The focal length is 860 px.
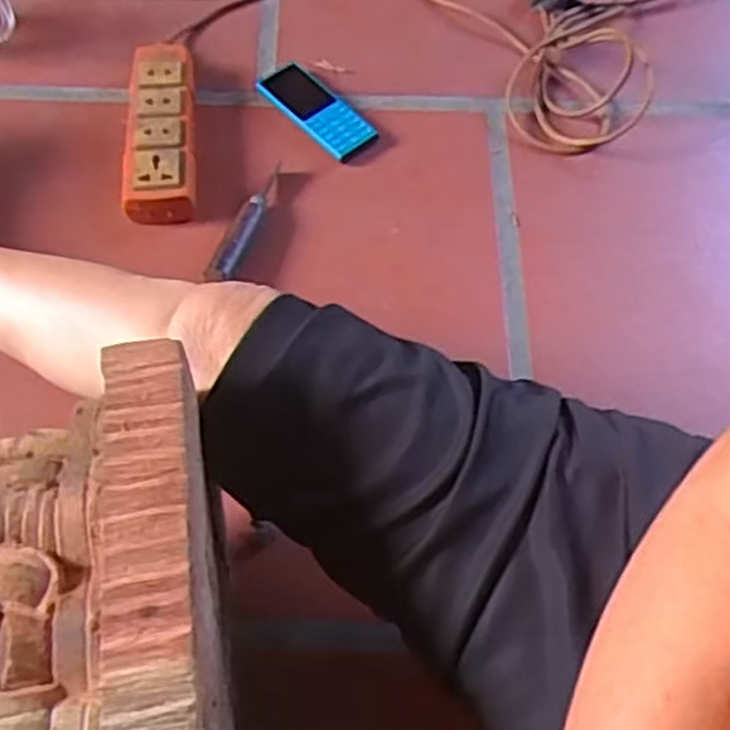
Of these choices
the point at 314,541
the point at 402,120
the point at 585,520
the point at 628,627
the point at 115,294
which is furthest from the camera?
the point at 402,120

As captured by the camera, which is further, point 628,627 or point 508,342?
point 508,342

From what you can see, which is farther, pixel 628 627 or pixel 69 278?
pixel 69 278

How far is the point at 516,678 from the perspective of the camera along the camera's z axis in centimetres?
44.2

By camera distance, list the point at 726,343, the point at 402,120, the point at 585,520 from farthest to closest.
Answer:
1. the point at 402,120
2. the point at 726,343
3. the point at 585,520

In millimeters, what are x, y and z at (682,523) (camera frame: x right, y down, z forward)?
(126, 63, 342)

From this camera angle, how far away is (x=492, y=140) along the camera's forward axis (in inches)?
32.85

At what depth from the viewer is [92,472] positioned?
1.419ft

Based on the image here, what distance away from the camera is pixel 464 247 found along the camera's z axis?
0.765 metres

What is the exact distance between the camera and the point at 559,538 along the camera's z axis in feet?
1.469

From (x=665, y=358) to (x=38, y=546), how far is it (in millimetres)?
517

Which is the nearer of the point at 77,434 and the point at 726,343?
the point at 77,434

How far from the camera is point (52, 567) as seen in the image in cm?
41.0

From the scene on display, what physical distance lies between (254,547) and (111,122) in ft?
1.482

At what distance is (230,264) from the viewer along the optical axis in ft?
2.379

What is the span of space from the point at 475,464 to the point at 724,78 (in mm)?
629

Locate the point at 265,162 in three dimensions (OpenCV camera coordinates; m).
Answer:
(-0.097, -0.197, 0.827)

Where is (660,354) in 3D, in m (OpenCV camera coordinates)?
(0.247, -0.009, 0.722)

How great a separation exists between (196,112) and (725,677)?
2.250 ft

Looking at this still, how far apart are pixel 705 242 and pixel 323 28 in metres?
0.442

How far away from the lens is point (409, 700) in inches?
24.55

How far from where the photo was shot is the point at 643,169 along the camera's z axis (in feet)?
2.709

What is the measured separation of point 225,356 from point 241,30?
527mm
